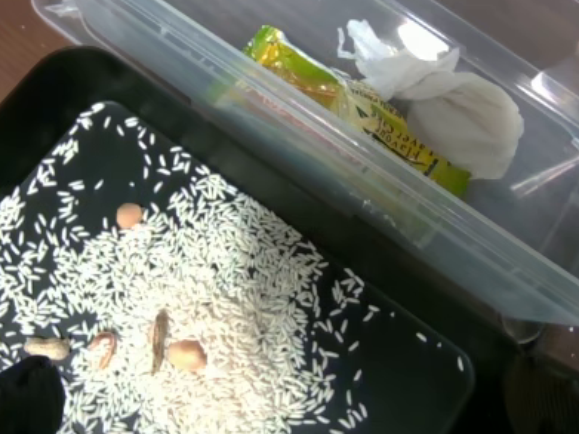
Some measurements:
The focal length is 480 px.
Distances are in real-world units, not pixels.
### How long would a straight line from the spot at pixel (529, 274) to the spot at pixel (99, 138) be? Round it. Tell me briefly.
About 0.21 m apart.

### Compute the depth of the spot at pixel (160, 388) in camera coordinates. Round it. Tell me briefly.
0.23 m, roughly.

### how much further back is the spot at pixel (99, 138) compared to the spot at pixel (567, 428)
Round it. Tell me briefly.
That's about 0.18 m.

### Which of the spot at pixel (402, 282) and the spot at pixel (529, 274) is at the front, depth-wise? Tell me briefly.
Going with the spot at pixel (529, 274).

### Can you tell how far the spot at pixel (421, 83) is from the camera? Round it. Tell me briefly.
Depth: 0.24 m.

